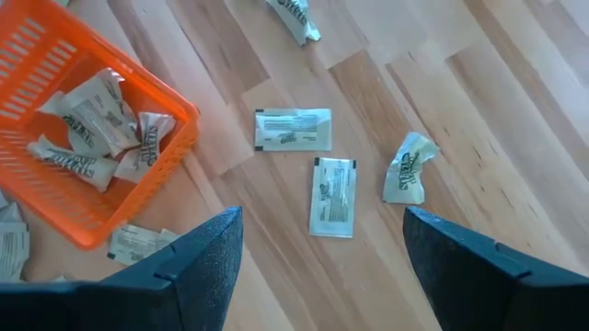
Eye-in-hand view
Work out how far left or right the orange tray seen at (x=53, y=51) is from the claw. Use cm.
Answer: 20 left
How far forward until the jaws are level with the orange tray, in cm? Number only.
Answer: 15
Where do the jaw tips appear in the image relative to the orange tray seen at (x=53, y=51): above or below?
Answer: below
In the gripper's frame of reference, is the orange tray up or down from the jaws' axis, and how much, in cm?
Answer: 6 up
